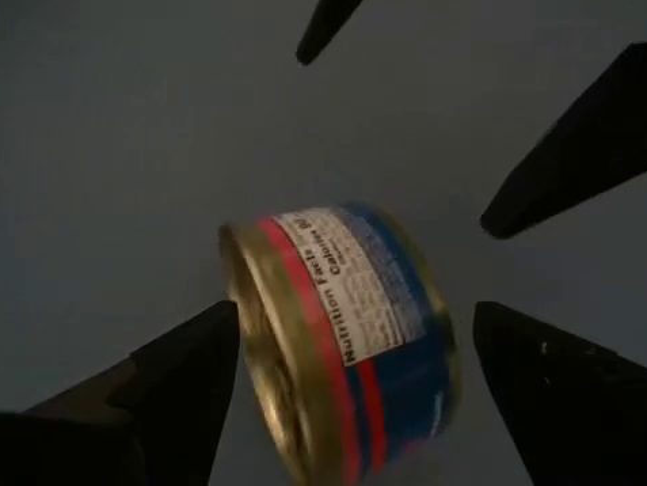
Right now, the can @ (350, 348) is 1.1 cm from the gripper tips.
